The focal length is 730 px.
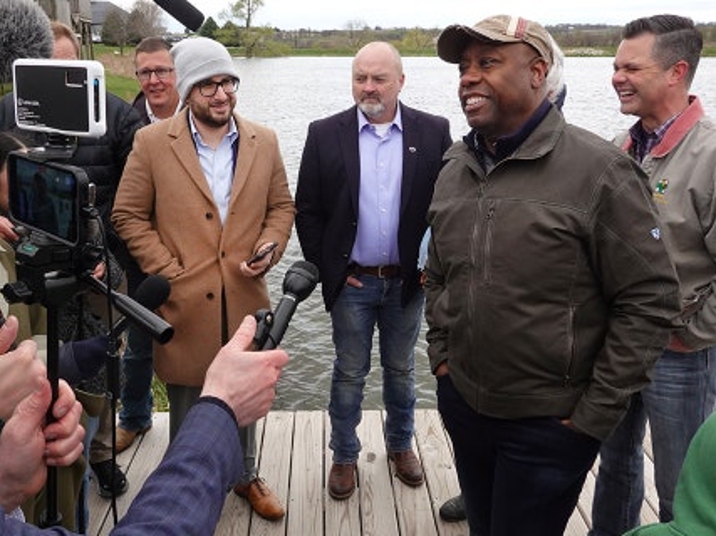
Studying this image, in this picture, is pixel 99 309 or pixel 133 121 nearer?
pixel 99 309

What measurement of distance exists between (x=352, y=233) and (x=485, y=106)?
1.17 meters

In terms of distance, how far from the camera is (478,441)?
231cm

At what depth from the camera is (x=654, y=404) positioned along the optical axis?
98.8 inches

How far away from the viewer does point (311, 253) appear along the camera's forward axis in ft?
10.8

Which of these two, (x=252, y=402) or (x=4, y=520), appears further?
(x=252, y=402)

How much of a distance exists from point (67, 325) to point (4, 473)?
1.49 metres

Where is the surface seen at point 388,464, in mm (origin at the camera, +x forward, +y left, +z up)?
(3456, -140, -929)

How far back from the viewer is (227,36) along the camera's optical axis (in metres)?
59.2

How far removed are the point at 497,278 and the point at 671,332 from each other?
502mm

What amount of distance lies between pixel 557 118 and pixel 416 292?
129 cm

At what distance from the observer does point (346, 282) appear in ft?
10.6

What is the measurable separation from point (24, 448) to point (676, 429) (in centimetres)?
203

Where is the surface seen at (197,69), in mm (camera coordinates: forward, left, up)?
(2870, 643, 793)

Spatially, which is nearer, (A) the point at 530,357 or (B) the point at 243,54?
(A) the point at 530,357

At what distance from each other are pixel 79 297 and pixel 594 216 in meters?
1.34

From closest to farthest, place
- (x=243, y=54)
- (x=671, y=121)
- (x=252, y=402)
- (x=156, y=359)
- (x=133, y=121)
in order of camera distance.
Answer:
(x=252, y=402) → (x=671, y=121) → (x=156, y=359) → (x=133, y=121) → (x=243, y=54)

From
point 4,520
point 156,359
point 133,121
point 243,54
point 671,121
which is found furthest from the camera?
point 243,54

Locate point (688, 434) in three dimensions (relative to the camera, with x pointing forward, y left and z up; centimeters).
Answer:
(246, -107, -54)

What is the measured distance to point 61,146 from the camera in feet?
4.99

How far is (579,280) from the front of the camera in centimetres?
205

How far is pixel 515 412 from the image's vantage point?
2.14 m

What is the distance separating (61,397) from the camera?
4.40ft
